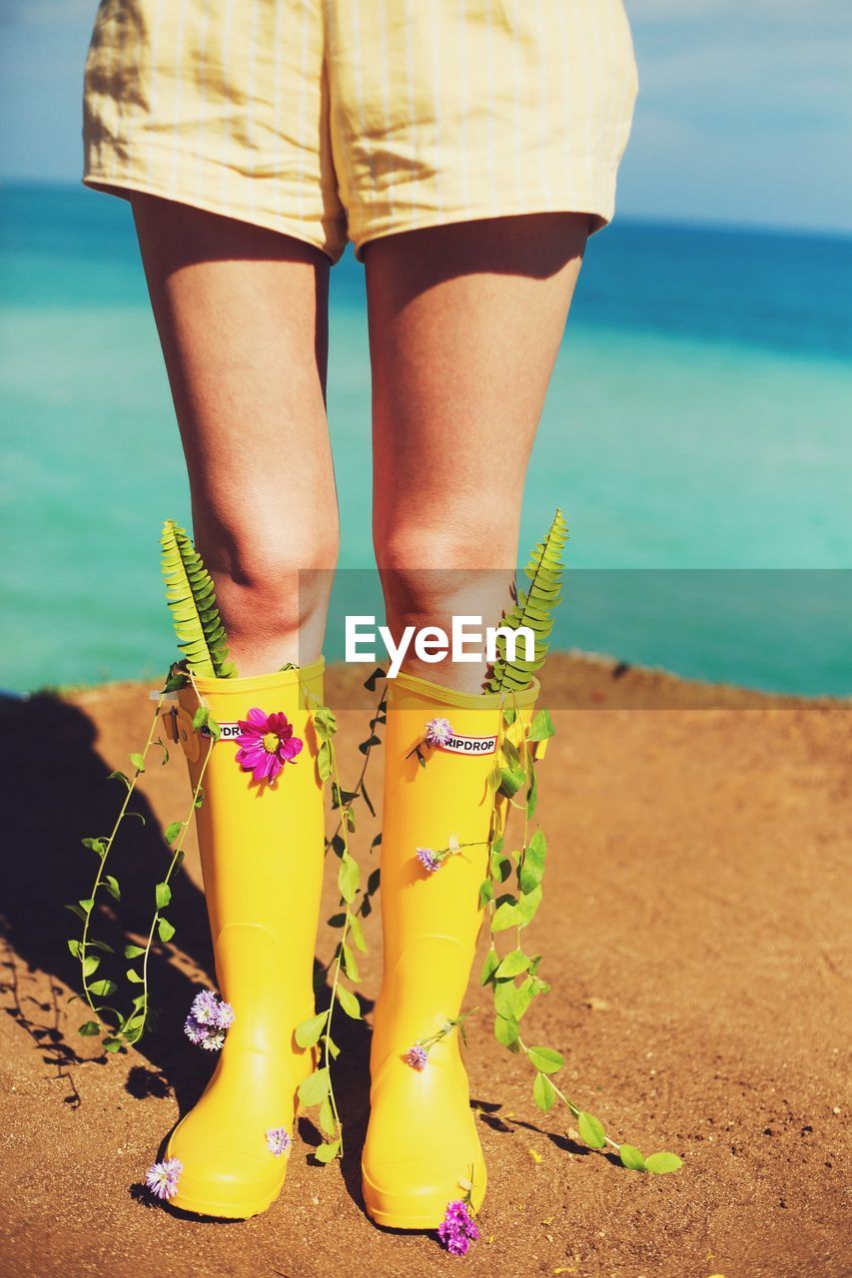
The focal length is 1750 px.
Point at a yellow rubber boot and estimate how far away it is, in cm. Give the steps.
Location: (427, 951)
Opposite edges: (413, 1227), (442, 690)
Apparent size = √((442 − 413)² + (1227 − 690)²) = 538 px
Actual size ≈ 37.7 cm
Distance from the camera = focal length × actual size ÷ apparent size = 1750 × 37.7 ÷ 538 = 122.6 cm
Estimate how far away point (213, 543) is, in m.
1.202
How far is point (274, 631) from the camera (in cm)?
121.3
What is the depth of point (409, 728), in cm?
121.4
